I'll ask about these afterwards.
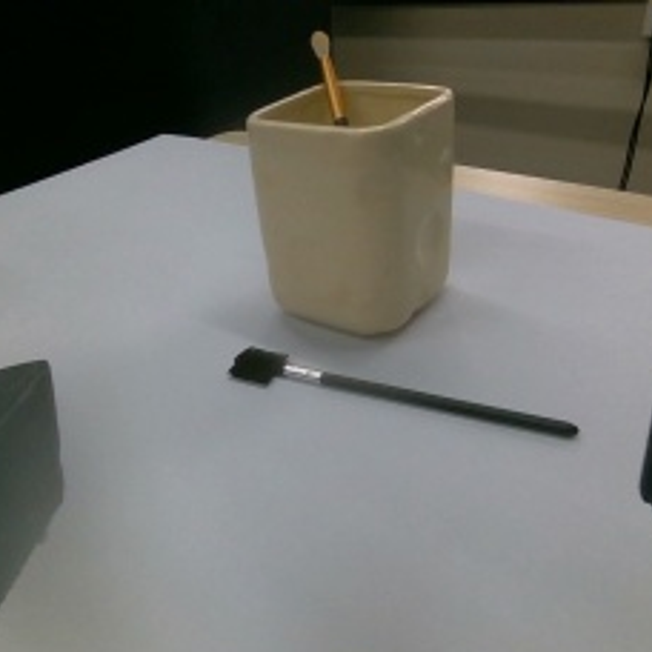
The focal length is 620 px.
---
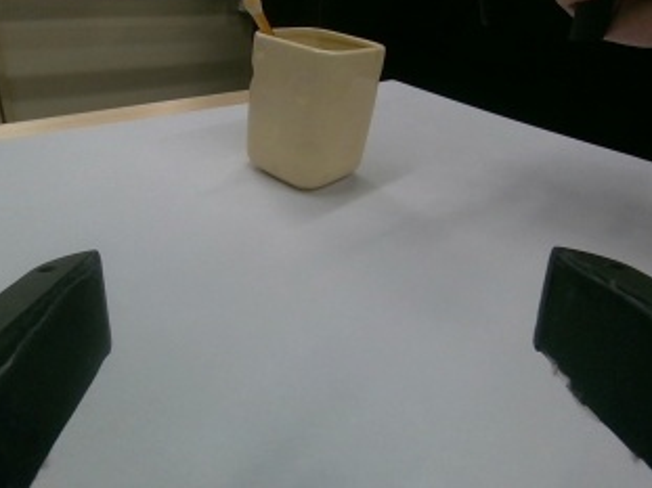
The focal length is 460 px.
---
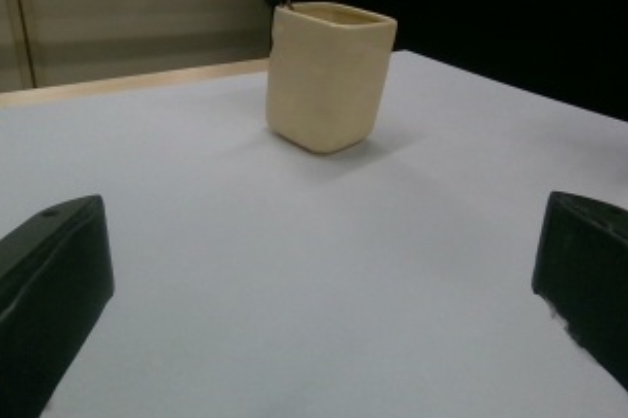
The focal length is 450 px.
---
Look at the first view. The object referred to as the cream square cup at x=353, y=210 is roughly 0.138 m long.
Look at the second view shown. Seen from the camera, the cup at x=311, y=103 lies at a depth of 0.328 m.
